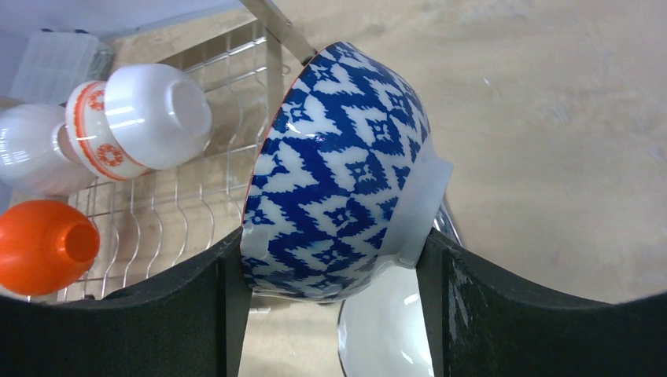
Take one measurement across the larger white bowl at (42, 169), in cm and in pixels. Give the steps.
Actual size ≈ 10.7 cm
Edges: (47, 104), (47, 195)
Size in the image = 195 - 104 = 91 px
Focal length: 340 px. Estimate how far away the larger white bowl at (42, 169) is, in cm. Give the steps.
Depth = focal length * actual size / size in the image = 340 * 10.7 / 91 = 40.0 cm
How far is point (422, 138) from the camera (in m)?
0.12
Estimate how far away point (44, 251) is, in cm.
36.4
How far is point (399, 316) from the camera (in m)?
0.23
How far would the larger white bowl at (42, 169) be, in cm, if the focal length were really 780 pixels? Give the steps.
Depth = focal length * actual size / size in the image = 780 * 10.7 / 91 = 91.7 cm
